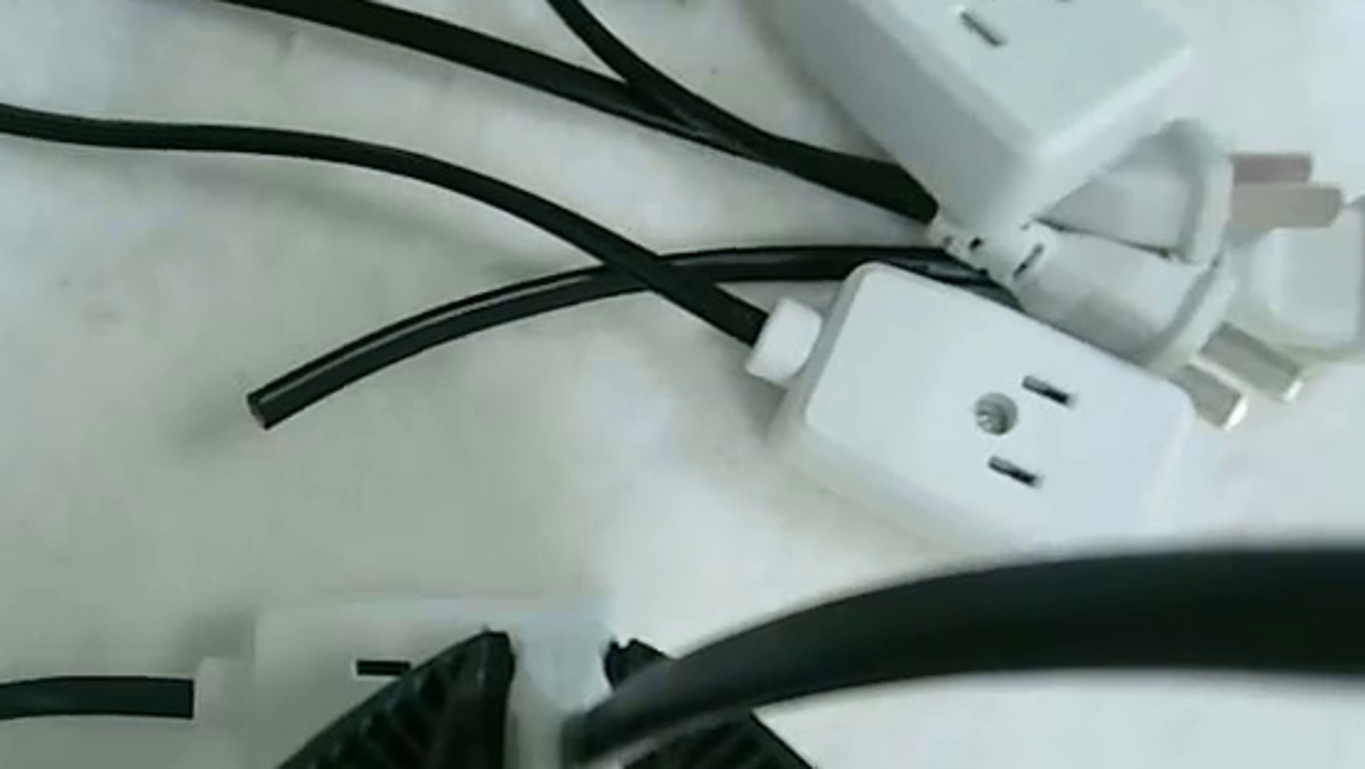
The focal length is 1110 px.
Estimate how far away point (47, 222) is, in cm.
15.6
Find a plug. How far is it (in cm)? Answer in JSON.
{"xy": [941, 409], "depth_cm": 14.0}
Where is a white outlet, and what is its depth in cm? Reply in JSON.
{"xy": [1007, 67], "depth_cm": 13.1}
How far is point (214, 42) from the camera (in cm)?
15.9
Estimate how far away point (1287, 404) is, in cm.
16.1
